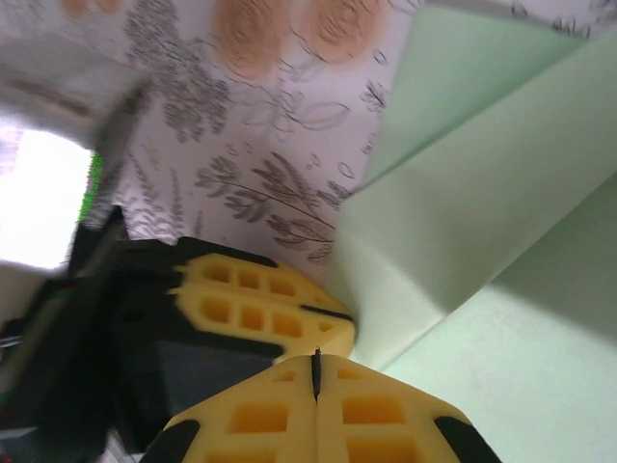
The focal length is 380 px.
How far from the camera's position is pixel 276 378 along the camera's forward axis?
78 millimetres

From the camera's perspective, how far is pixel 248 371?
4.24 inches

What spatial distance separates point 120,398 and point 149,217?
0.412ft

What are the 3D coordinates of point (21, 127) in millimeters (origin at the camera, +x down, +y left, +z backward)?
(-19, 52, -67)

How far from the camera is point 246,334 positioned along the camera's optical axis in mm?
111

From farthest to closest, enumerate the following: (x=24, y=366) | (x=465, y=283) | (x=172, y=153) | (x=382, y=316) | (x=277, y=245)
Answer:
(x=172, y=153)
(x=277, y=245)
(x=382, y=316)
(x=465, y=283)
(x=24, y=366)

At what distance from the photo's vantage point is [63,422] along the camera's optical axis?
85 mm

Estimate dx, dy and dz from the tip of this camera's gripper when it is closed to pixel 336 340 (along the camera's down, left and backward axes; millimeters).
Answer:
(1, -7, -34)

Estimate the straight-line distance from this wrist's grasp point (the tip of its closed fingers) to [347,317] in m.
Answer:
0.046

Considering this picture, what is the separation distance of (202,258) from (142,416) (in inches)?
2.10

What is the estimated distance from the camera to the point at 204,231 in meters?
0.188

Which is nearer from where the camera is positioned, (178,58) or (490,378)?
(490,378)

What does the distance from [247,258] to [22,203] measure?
7.8cm

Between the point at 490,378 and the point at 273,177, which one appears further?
the point at 273,177

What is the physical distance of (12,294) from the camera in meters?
0.109

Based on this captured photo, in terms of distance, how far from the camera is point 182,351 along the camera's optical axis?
0.101 metres

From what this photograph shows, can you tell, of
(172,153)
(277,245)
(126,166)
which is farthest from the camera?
(126,166)

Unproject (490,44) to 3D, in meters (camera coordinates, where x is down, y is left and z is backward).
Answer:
(-0.048, -0.046, -0.096)

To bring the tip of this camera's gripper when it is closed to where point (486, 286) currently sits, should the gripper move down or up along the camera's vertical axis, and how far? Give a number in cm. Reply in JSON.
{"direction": "up", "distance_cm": 1.9}

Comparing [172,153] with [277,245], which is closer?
[277,245]

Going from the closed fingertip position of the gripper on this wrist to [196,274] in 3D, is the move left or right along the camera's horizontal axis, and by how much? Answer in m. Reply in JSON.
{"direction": "left", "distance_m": 0.039}

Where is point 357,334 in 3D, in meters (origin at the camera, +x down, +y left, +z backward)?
(0.039, -0.017, -0.143)

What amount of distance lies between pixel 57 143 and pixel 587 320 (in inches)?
5.05

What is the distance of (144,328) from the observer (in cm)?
10.3

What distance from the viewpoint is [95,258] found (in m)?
0.130

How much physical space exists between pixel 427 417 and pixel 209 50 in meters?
0.156

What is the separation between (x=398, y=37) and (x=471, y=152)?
4.0cm
